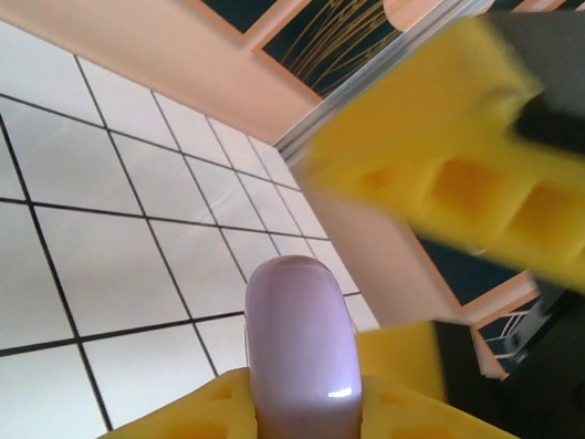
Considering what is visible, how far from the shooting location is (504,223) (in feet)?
0.218

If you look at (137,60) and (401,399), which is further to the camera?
(137,60)

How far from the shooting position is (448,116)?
0.060 meters

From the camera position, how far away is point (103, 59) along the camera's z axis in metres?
0.491

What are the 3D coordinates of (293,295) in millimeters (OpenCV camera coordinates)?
(0, 14, 81)

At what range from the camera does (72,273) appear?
0.932 feet

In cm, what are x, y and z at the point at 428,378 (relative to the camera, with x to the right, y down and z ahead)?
(4.5, 5.3, 14.2)

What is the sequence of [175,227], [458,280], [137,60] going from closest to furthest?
1. [175,227]
2. [137,60]
3. [458,280]

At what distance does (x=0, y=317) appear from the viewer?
0.230 m

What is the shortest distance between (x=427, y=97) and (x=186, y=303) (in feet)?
1.037

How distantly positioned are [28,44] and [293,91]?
415 mm

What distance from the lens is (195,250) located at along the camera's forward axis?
1.334 feet

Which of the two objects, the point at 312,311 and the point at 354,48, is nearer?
the point at 312,311

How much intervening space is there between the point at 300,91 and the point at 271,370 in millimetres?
710

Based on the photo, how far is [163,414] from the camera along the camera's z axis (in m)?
0.073

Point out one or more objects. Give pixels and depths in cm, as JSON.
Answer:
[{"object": "lilac case", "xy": [303, 370], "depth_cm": 7.2}]

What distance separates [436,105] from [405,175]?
0.037ft

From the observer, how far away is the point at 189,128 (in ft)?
1.823
